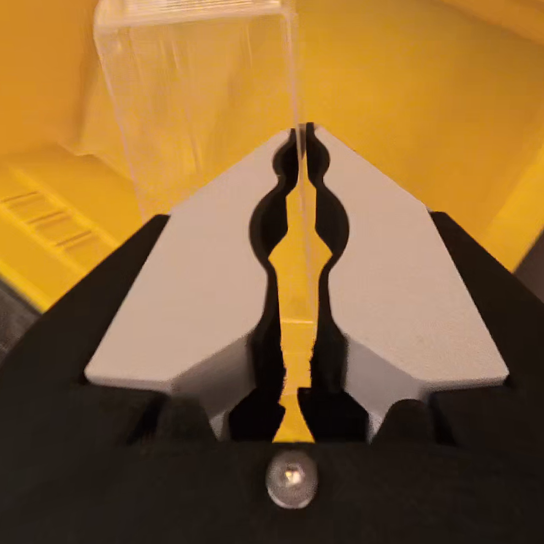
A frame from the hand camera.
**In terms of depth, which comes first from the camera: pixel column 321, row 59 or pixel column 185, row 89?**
Pretty sure it's pixel column 185, row 89.

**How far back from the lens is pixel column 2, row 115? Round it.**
0.27 meters.

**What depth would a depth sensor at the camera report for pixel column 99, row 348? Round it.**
Maybe 0.08 meters.

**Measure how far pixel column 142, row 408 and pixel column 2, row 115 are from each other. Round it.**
Estimated: 0.28 meters.

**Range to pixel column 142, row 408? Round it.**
Roughly 0.07 meters.

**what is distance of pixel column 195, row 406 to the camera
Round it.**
Approximately 0.07 meters.

